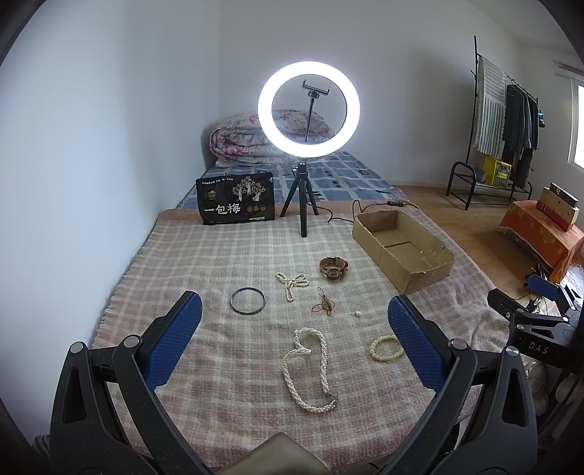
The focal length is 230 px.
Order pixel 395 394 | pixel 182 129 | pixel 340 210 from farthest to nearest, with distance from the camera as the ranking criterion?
pixel 182 129 → pixel 340 210 → pixel 395 394

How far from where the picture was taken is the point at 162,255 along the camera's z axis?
0.535m

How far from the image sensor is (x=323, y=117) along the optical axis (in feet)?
5.448

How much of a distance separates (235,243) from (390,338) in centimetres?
44.8

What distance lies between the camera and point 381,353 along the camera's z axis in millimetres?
321

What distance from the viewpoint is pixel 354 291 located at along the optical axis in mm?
449

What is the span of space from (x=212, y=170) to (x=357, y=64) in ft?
4.690

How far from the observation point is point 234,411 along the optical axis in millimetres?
238

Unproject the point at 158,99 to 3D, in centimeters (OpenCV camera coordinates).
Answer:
(-47.8, -46.8, 59.6)

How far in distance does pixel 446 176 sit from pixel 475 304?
7.186ft

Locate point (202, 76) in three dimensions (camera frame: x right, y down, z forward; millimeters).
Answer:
(-530, -911, 1020)

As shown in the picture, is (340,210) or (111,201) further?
(340,210)

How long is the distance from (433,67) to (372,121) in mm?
932

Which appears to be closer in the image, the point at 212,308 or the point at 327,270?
the point at 212,308

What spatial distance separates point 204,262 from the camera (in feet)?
1.714

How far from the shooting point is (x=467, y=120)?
1.645 meters

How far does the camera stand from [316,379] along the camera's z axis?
0.290 m
